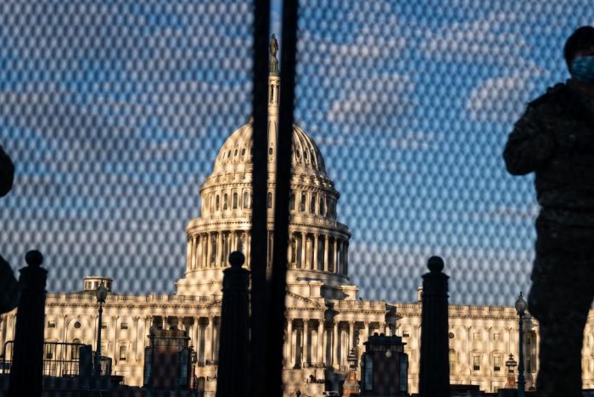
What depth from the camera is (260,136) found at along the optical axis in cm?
450

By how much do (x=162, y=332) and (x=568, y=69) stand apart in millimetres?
11834

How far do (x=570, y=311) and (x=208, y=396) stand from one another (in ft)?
183

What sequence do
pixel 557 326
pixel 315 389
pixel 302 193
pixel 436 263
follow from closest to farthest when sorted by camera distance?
1. pixel 557 326
2. pixel 436 263
3. pixel 302 193
4. pixel 315 389

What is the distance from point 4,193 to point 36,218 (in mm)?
1118

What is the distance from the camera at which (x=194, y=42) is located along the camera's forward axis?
16.5 feet

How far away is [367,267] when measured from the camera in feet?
16.4

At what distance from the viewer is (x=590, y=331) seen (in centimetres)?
866

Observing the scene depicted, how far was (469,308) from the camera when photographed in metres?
5.95

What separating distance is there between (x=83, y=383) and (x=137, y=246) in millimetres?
15665

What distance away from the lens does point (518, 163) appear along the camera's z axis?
5.75 metres

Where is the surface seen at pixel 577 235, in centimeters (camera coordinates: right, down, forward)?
(168, 22, 593)

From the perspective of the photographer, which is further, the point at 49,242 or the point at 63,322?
the point at 63,322

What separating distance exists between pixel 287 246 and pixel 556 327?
224 centimetres

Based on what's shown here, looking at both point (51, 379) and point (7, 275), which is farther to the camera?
point (51, 379)

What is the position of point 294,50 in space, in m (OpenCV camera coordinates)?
(-0.01, -0.69, 4.64)

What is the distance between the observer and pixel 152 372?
1098cm

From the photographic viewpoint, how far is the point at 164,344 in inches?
647

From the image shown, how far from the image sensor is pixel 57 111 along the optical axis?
16.7ft

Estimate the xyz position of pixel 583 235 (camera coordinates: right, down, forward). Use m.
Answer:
(1.72, 0.22, 5.93)

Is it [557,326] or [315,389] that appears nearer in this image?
[557,326]

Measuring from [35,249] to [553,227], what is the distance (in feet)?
9.86

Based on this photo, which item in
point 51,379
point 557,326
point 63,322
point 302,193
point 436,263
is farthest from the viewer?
point 51,379
